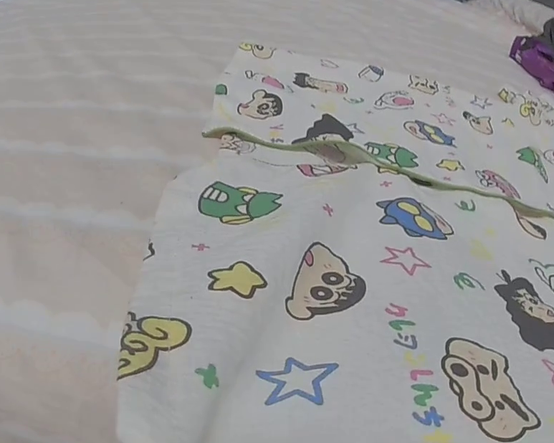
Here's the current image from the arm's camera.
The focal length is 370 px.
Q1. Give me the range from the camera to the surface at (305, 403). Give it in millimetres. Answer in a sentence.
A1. Its depth is about 112 mm.

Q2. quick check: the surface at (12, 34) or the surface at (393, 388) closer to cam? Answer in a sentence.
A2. The surface at (393, 388) is nearer.

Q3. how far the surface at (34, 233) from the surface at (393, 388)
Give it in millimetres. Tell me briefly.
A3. approx 213 mm

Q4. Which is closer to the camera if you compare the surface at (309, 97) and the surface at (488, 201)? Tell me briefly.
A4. The surface at (488, 201), by the look of it.

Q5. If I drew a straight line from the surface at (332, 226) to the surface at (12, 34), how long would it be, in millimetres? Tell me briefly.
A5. Roughly 645 mm.

